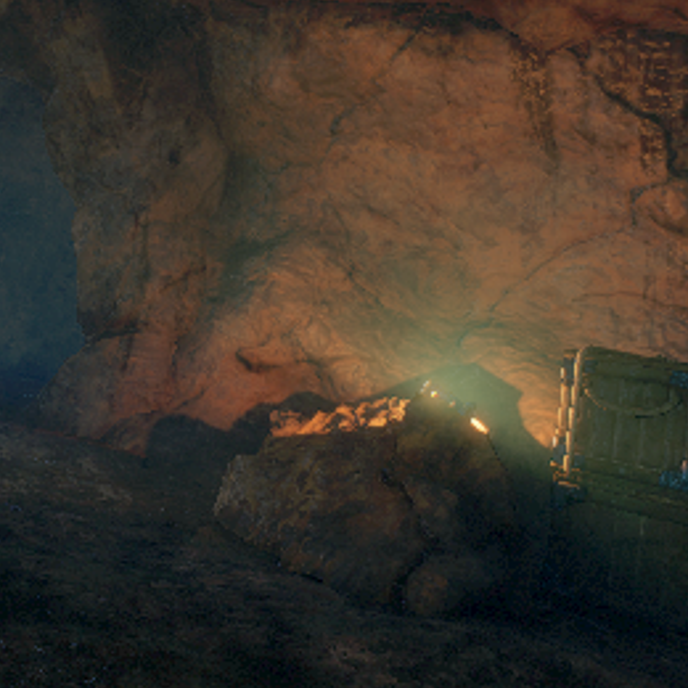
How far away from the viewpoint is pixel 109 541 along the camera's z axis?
5.87 metres

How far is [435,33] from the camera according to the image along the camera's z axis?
341 inches

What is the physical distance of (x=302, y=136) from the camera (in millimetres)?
9985

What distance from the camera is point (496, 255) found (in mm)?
10345

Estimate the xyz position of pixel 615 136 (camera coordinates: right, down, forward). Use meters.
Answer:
(2.66, -2.14, 8.91)

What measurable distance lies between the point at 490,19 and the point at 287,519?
5.46m

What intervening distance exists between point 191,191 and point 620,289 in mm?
5049

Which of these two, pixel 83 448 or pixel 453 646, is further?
pixel 83 448

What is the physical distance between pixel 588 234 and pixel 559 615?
4903 mm

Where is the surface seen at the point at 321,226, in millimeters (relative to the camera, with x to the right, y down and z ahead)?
(-317, -1488, 10448)

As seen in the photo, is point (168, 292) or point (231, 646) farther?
point (168, 292)

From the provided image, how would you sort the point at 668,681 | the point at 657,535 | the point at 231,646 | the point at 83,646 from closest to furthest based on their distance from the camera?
the point at 83,646 < the point at 231,646 < the point at 668,681 < the point at 657,535

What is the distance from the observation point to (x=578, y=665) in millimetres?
4868

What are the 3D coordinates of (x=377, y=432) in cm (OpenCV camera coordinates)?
(24, 73, 760)

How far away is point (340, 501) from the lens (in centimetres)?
650

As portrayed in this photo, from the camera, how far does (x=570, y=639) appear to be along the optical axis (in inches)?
220

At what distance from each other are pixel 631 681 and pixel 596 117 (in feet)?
19.1

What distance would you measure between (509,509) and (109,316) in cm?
570

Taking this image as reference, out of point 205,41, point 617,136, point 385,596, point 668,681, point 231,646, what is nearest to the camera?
point 231,646

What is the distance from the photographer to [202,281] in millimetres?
10428

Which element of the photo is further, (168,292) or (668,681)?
(168,292)

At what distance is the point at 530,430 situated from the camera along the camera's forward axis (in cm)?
881

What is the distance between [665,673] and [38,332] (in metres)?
16.0
